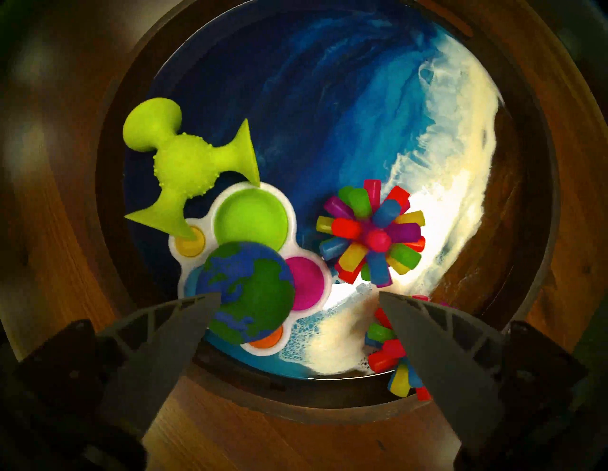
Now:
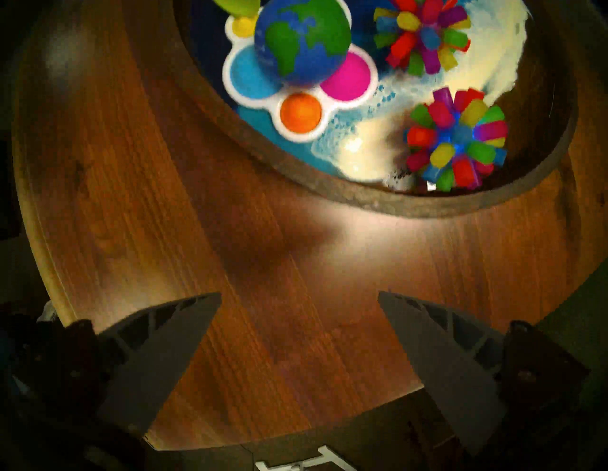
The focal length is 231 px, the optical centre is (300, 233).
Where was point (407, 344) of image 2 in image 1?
on the gripper
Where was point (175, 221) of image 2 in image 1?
[168, 418]
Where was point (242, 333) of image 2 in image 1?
out of view
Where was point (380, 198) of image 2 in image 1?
[352, 413]
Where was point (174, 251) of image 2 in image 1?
[175, 440]
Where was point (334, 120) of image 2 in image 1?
[297, 325]
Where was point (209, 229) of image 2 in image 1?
[200, 423]
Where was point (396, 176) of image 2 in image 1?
[367, 362]
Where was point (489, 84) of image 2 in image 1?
[450, 239]
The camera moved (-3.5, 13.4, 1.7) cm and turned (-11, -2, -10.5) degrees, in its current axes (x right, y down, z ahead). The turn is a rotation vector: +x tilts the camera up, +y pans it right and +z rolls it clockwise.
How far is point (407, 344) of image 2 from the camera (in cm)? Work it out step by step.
Same point in image 1: it moves with the camera, so can't triangulate
Depth by eye ~ 8.8 cm
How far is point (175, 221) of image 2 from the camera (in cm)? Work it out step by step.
Same point in image 1: (168, 418)
Lens distortion: too large to triangulate
Depth by eye ~ 21.8 cm
